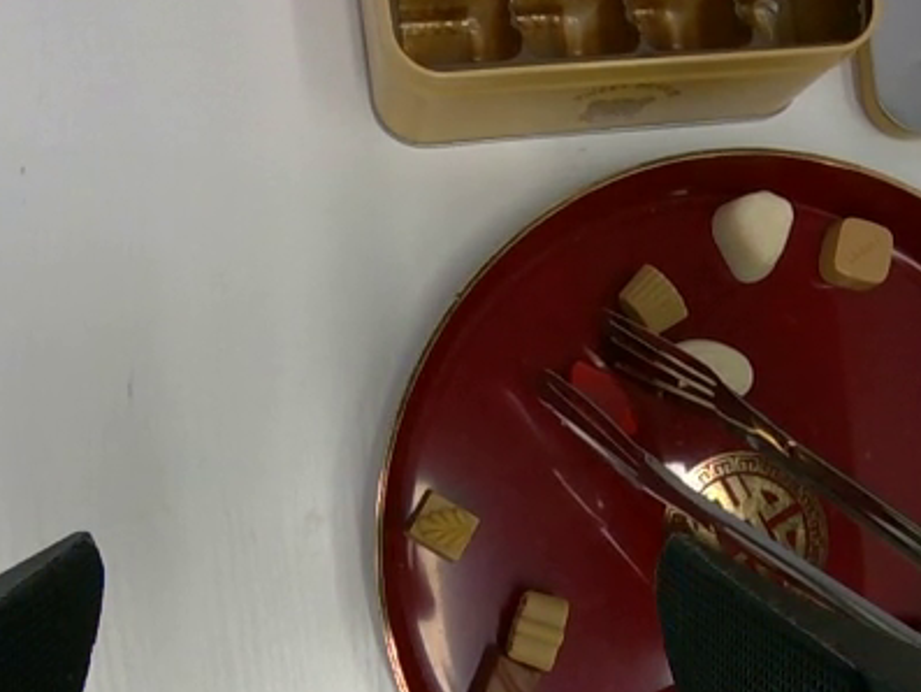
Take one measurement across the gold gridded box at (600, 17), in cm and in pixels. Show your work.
Real size: about 18.5 cm
Endpoints: (363, 17), (873, 17)
Size in pixels = 873 - 363 = 510 px
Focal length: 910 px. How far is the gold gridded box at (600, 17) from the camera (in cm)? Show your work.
Depth = focal length * real size / size in pixels = 910 * 18.5 / 510 = 33.0 cm
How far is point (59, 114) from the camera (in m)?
0.347
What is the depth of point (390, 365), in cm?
35.4
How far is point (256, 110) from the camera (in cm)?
35.5
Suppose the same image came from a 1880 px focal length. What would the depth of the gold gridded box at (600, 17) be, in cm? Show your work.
Depth = focal length * real size / size in pixels = 1880 * 18.5 / 510 = 68.2 cm
